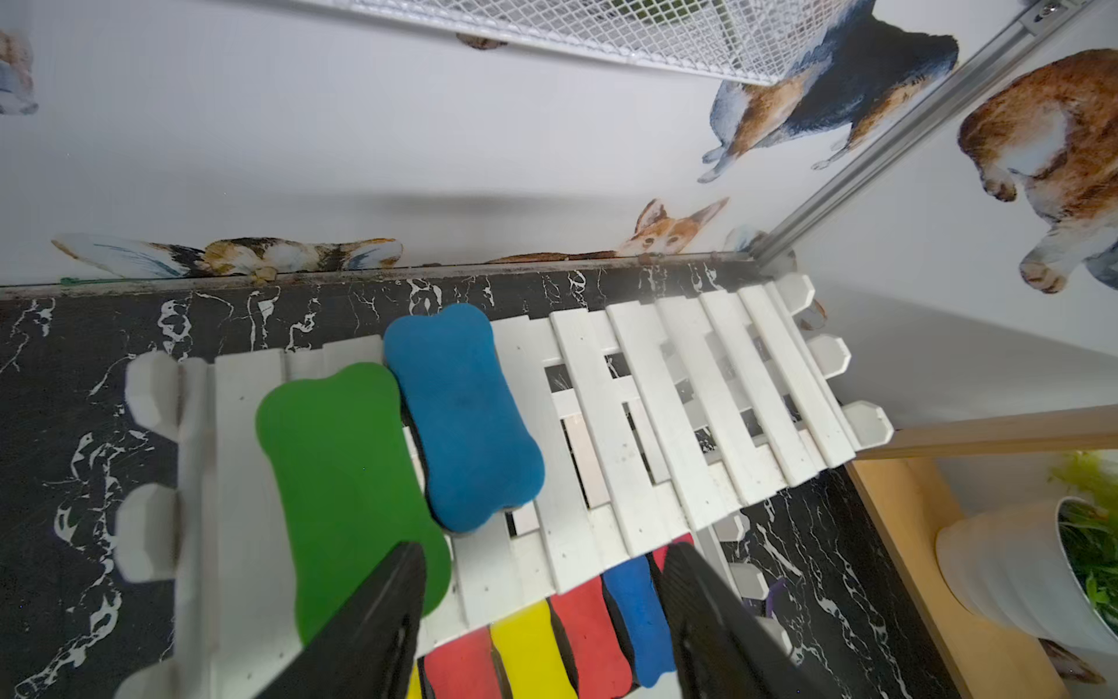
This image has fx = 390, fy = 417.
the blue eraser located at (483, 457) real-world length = 0.066 m
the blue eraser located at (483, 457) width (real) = 0.032 m
